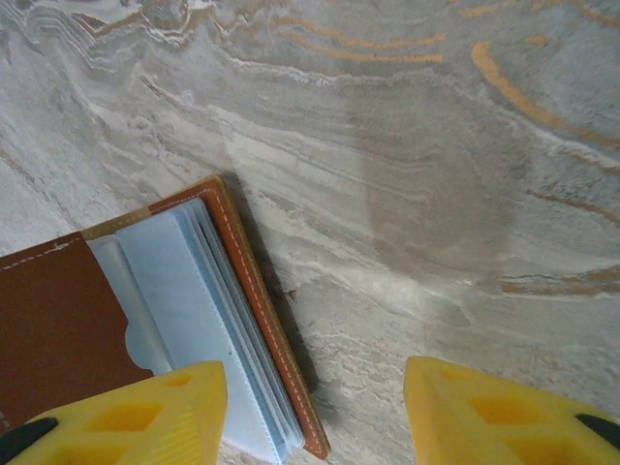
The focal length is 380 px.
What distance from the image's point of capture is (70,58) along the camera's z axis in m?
0.154

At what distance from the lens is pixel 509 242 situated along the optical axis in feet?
0.261

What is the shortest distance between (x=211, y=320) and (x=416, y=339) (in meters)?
0.062

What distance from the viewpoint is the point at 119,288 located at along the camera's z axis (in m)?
0.130

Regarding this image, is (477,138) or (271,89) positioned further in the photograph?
(271,89)

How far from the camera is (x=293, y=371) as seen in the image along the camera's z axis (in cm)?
12.7

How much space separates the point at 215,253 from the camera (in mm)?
119

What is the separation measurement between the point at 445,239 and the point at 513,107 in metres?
0.032

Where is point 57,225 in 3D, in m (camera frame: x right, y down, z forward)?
(-0.157, -0.005, 0.232)

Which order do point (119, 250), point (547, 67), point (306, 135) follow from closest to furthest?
point (547, 67), point (306, 135), point (119, 250)

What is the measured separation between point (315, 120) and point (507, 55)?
1.77 inches

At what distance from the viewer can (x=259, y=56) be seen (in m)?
0.099

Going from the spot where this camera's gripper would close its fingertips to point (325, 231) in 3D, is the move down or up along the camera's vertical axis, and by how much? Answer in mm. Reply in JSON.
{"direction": "up", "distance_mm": 36}

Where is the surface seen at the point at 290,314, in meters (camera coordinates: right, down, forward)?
(-0.007, 0.028, 0.131)

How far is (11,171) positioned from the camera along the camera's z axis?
0.245 metres

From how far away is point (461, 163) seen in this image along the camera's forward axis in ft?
0.261

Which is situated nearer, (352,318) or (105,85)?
(352,318)

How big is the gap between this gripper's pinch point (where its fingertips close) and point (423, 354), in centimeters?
3.2

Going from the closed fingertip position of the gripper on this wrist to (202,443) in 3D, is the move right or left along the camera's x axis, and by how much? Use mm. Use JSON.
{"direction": "left", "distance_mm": 23}

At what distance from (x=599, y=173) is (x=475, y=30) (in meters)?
0.034

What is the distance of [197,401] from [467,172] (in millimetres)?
72

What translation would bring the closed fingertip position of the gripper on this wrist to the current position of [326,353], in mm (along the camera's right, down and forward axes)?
(4, 5, 34)

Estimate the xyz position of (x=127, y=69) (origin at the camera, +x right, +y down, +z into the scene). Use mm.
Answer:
(-66, -59, 134)

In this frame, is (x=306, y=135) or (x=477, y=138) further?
(x=306, y=135)

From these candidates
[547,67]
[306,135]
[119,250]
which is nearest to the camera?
[547,67]

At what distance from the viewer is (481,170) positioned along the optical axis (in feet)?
0.255
